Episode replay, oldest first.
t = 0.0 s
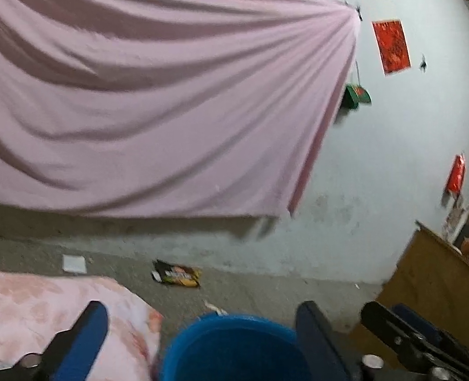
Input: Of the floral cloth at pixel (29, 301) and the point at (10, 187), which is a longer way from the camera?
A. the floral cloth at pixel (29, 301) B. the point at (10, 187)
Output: B
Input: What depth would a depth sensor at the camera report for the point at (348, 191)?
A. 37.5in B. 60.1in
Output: B
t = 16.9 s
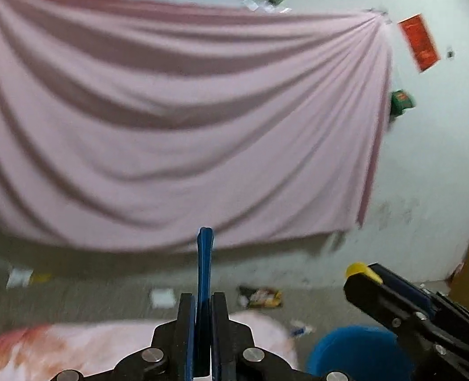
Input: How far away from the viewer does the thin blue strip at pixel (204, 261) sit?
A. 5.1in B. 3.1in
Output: A
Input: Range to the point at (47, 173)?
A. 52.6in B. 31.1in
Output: B
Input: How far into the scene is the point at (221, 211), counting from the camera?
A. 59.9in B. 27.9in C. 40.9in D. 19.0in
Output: C
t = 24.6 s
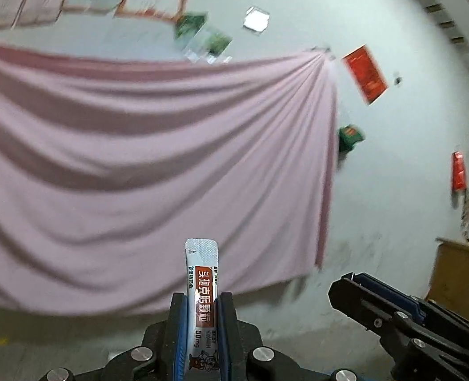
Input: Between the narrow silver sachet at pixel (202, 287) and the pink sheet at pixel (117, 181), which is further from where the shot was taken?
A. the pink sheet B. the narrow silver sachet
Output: A
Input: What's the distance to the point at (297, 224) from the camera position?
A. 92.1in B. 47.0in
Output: B
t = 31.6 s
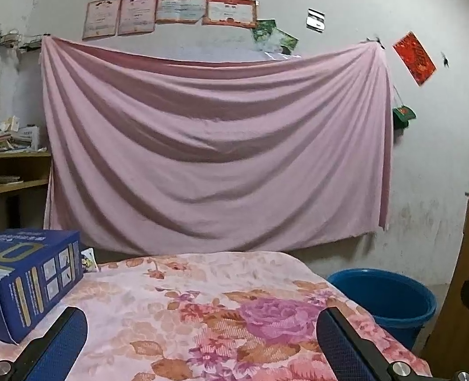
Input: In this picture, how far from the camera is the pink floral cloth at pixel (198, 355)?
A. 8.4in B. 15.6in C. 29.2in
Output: A
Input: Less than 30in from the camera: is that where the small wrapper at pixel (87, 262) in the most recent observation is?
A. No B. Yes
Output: B
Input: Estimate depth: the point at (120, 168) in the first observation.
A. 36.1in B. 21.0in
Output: A
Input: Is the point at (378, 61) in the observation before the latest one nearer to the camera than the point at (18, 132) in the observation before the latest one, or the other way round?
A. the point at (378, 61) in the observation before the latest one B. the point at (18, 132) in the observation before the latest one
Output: B
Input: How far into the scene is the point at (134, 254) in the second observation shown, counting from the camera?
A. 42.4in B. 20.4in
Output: A
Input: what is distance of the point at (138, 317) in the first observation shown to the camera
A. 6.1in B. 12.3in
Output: B
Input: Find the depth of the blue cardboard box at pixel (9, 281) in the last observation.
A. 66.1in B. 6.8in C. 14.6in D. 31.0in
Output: B
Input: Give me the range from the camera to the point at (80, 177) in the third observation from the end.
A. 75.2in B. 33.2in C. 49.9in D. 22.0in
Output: B
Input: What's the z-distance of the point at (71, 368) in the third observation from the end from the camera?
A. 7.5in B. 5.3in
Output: A
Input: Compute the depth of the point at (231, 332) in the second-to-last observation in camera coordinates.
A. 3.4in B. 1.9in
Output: A
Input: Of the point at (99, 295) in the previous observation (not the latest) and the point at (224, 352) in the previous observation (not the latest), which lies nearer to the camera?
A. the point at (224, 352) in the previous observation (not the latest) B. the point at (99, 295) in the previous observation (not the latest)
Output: A
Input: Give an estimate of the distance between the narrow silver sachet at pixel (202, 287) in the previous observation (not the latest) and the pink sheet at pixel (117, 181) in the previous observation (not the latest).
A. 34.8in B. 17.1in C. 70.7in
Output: A
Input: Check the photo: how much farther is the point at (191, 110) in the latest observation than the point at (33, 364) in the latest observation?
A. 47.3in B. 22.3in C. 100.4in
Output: A
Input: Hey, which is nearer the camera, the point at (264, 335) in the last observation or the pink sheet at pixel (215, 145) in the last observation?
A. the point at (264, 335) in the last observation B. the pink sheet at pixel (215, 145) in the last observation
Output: A
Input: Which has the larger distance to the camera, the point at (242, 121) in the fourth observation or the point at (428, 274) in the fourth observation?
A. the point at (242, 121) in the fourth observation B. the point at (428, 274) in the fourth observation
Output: B
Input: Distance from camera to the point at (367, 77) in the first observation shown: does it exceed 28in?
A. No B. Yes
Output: B
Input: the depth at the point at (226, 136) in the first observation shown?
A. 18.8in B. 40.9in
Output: B
